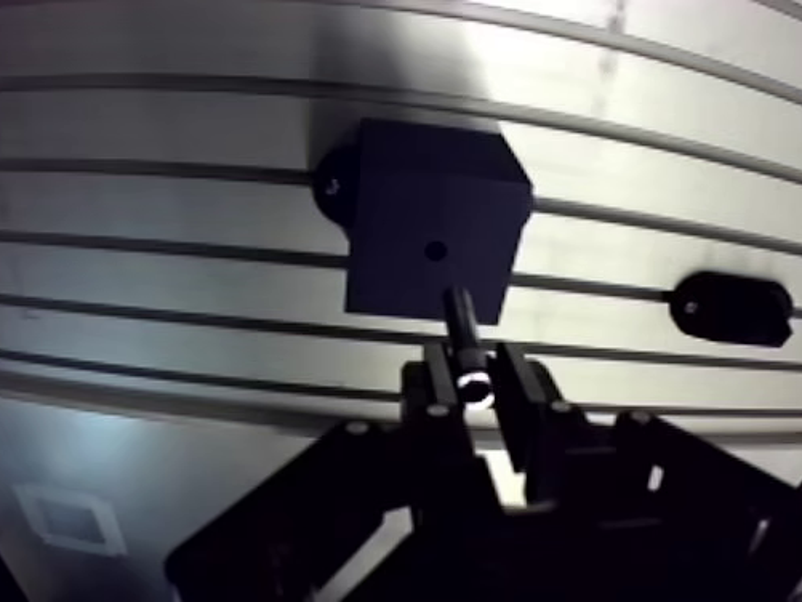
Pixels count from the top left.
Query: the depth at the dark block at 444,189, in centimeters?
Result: 25.3 cm
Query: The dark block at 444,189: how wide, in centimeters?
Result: 7.2 cm
